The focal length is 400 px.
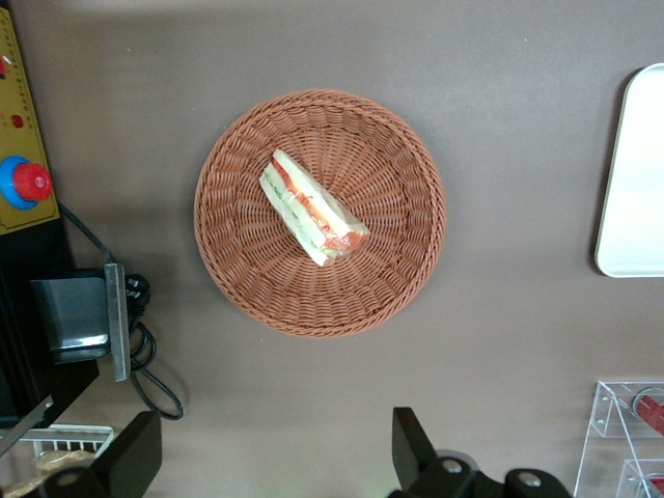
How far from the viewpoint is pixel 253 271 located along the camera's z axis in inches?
20.71

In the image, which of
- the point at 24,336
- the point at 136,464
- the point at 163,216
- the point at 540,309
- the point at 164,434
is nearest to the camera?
the point at 136,464

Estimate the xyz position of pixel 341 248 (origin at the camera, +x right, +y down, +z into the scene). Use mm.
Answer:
(7, -6, 401)

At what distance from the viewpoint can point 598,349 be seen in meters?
0.583

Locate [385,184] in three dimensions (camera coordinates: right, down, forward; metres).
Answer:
(0.062, -0.087, 0.498)

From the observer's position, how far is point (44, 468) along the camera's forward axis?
0.590 m

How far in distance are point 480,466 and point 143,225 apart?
624mm

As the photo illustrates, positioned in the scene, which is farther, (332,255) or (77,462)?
(77,462)

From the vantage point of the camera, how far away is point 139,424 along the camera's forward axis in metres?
0.127

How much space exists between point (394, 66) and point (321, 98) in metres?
0.110

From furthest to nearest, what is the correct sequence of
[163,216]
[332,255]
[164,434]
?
[164,434]
[163,216]
[332,255]

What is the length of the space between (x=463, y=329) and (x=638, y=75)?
378 millimetres

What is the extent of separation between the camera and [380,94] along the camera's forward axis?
18.96 inches

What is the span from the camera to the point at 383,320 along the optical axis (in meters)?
0.502

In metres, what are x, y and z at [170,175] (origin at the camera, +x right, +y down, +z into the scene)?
(-0.207, -0.099, 0.506)

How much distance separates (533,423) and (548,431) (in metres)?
0.028

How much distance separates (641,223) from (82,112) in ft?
2.376

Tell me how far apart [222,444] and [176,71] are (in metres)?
0.534

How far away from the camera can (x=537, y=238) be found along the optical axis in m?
0.536

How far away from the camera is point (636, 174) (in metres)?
0.511

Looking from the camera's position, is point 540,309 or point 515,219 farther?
point 540,309

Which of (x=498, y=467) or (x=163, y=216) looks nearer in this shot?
(x=163, y=216)

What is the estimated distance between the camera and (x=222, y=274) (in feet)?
1.597
